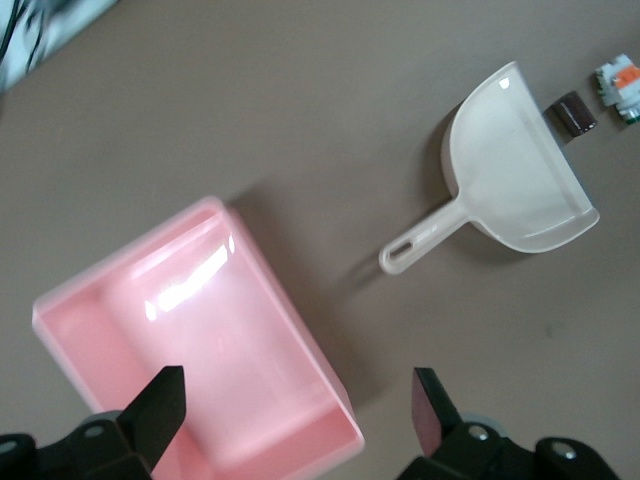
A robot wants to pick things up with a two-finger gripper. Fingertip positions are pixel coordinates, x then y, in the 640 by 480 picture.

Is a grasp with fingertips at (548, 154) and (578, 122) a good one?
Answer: No

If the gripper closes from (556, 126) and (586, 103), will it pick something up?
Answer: Yes

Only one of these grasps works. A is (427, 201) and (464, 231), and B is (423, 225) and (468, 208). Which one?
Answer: A

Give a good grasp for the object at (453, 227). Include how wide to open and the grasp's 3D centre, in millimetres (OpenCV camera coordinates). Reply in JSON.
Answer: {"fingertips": [[422, 194], [469, 239]], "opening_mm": 84, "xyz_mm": [158, -34, 495]}

